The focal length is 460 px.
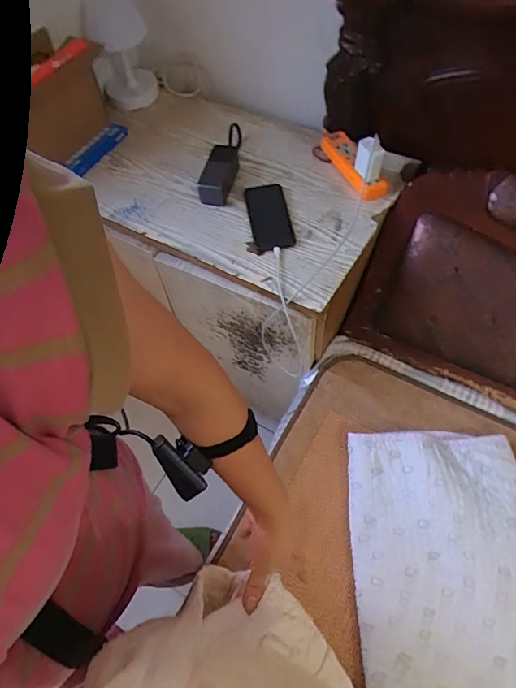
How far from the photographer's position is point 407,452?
0.838m

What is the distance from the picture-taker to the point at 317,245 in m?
0.871

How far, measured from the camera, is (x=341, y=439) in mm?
894

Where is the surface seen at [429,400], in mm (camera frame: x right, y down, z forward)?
(339, 111, 918)

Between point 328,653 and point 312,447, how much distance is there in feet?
1.177

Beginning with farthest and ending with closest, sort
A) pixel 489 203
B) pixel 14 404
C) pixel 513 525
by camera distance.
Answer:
pixel 489 203, pixel 513 525, pixel 14 404

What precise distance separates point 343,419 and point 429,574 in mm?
297

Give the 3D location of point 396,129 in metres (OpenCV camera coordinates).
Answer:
(0.306, -0.477, 1.021)

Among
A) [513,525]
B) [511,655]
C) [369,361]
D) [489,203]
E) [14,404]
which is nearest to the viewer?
[14,404]

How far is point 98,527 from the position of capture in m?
0.416

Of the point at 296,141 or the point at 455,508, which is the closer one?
the point at 455,508

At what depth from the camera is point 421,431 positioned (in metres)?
0.887

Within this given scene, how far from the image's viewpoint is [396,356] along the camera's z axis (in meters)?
0.991

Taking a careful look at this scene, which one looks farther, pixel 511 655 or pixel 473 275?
pixel 473 275

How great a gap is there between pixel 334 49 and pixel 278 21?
6.12 inches

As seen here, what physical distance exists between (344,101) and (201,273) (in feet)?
1.680

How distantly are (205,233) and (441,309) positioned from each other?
1.620 ft

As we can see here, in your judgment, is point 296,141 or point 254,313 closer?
point 254,313

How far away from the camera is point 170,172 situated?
0.975 meters

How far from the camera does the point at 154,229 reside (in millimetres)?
893

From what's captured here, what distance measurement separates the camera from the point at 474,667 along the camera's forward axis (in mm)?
700

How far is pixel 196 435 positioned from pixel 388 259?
0.666m

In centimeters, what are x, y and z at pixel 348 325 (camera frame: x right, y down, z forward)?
(19.8, -4.1, 101.1)
